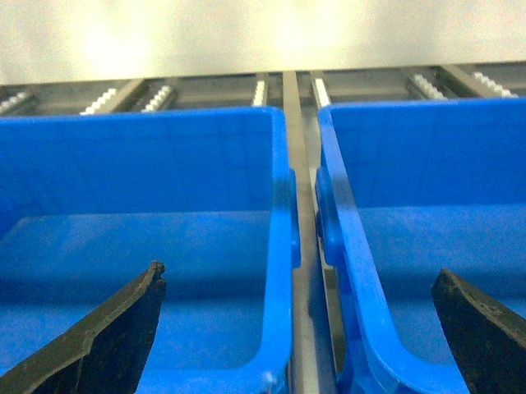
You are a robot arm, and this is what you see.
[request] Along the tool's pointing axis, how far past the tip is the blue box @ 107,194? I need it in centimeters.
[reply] ~33.6 cm
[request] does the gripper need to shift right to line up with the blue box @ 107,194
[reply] Nope
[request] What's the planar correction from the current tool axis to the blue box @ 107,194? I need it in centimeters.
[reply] 24.6 cm left, 15.7 cm down
